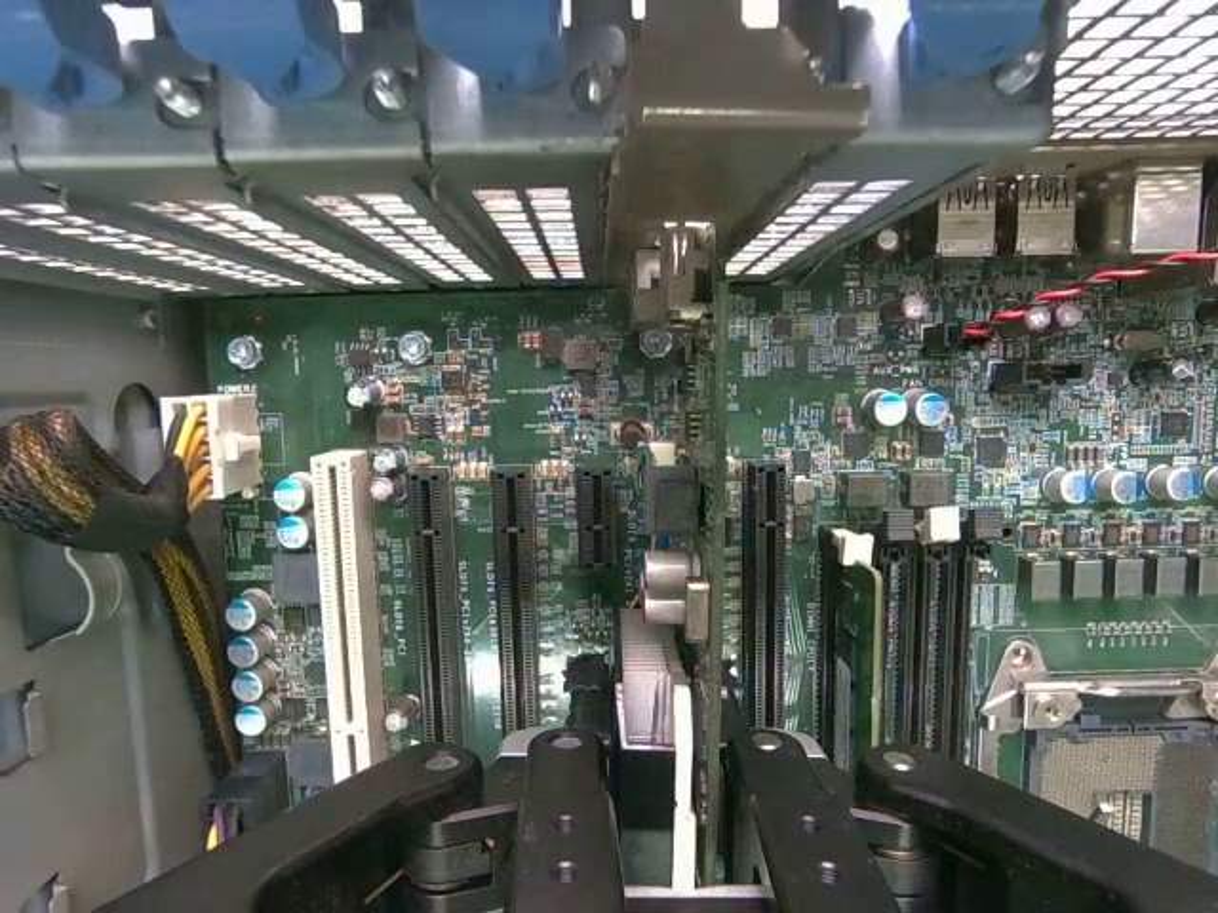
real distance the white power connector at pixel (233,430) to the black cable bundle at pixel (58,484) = 52 millimeters
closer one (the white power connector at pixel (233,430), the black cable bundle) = the black cable bundle
